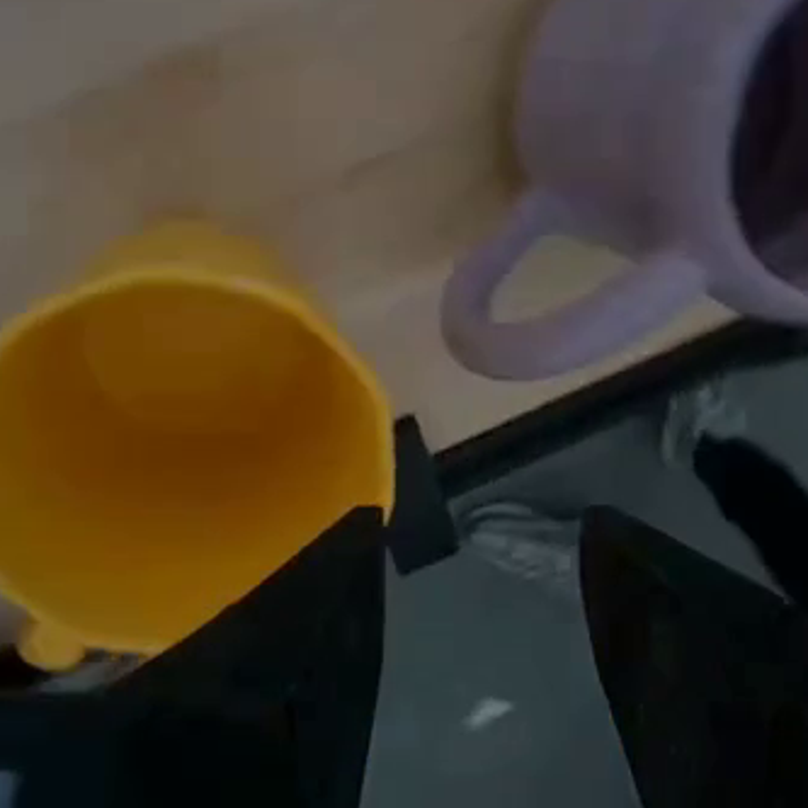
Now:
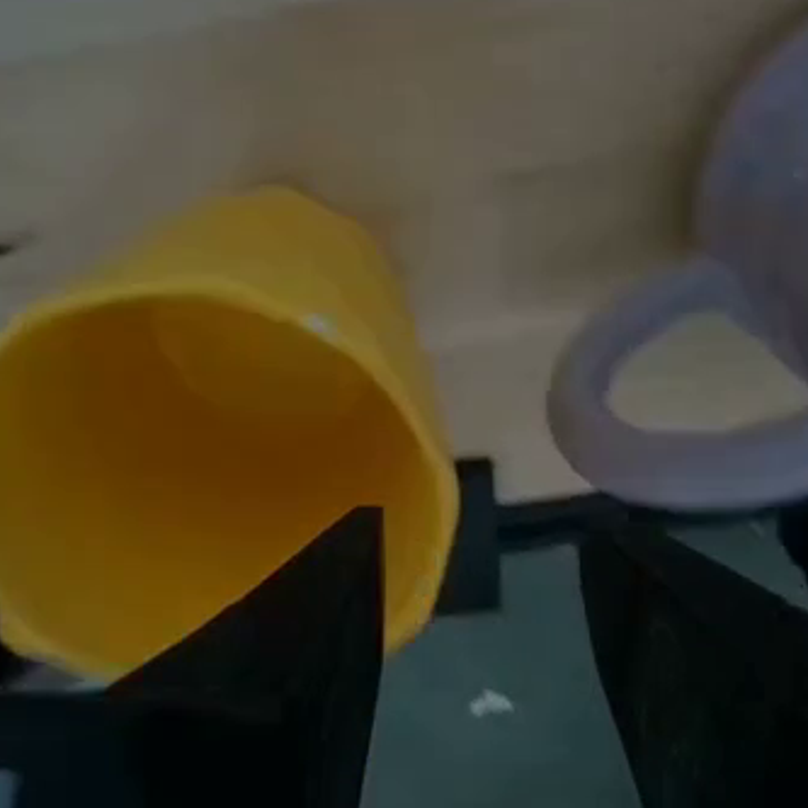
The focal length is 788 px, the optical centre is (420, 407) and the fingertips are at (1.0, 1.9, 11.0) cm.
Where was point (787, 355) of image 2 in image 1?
[612, 241]
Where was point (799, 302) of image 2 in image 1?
[606, 193]
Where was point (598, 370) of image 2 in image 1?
[477, 297]
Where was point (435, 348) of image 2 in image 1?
[340, 321]
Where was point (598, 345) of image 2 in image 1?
[471, 277]
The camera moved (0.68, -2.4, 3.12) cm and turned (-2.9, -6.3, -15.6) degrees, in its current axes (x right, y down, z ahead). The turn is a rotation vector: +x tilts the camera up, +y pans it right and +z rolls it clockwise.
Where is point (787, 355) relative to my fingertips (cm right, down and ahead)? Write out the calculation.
In image 1: (612, 241)
Lens distortion: small
Without the rotation = (612, 241) rotated by (2.9, 6.3, 15.6) degrees = (754, 265)
Parallax in y = 265 - 355 = -90 px
Pixels from centre = 265 - 407 = -142 px
Depth = (focal length × move down - pixels from centre × move ahead) / parallax = (788 × (-2.4) - (-142) × 3.12) / (-90) = (-1891.2 - (-443.04)) / (-90) = -1448.16 / (-90) = 16.1 cm
Right of the camera = (x - centre x) × depth / focal length = (787 - 420) × 16.1 / 788 = 7.5 cm
Down from the camera = (y - centre y) × depth / focal length = (355 - 407) × 16.1 / 788 = -1.1 cm
From the fingertips = (right, down, depth) - fingertips = (7.5, -1.1, 16.1) - (1.0, 1.9, 11.0) = (6.5, -3.0, 5.1) cm
Is that point where the fingertips would close? no
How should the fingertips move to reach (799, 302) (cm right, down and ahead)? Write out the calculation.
In image 1: (606, 193)
Lens distortion: small
Without the rotation = (606, 193) rotated by (2.9, 6.3, 15.6) degrees = (762, 215)
Parallax in y = 215 - 302 = -87 px
Pixels from centre = 215 - 407 = -192 px
Depth = (focal length × move down - pixels from centre × move ahead) / parallax = (788 × (-2.4) - (-192) × 3.12) / (-87) = (-1891.2 - (-599.04)) / (-87) = -1292.16 / (-87) = 14.9 cm
Right of the camera = (x - centre x) × depth / focal length = (799 - 420) × 14.9 / 788 = 7.2 cm
Down from the camera = (y - centre y) × depth / focal length = (302 - 407) × 14.9 / 788 = -2.0 cm
From the fingertips = (right, down, depth) - fingertips = (7.2, -2.0, 14.9) - (1.0, 1.9, 11.0) = (6.2, -3.9, 3.9) cm
Is that point where the fingertips would close? no
